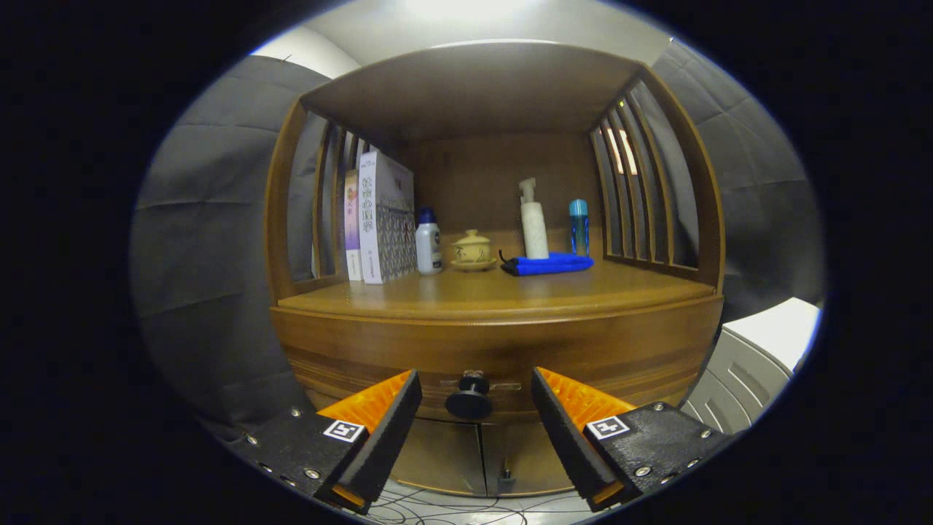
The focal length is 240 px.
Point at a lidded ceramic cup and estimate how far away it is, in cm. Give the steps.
Location: (471, 251)
Opposite edges: (453, 250), (491, 250)
Size in the image = 491 - 453 = 38 px
Real size ≈ 6.7 cm
Depth = focal length × real size / size in the image = 240 × 6.7 / 38 = 42.3 cm
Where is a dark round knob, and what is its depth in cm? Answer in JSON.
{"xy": [468, 400], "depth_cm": 15.1}
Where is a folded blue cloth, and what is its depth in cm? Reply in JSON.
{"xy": [549, 265], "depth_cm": 35.6}
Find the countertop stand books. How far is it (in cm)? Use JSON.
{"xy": [383, 219], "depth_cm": 35.7}
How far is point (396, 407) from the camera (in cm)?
9.5
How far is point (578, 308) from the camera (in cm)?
18.5
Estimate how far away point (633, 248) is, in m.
0.35
